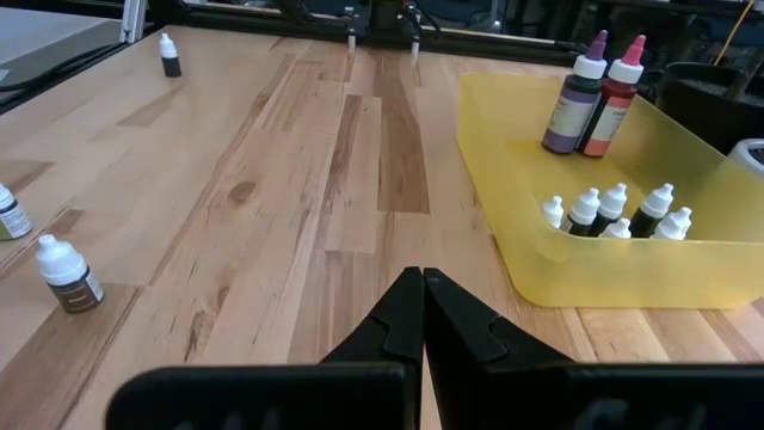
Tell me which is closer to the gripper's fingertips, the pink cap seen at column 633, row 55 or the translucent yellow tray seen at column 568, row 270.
translucent yellow tray
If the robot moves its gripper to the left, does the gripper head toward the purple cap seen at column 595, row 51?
No.
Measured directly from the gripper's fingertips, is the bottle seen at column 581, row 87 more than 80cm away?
No.
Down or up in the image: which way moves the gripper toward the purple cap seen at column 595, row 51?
up
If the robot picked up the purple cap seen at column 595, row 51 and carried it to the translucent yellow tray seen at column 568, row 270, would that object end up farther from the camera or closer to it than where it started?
closer
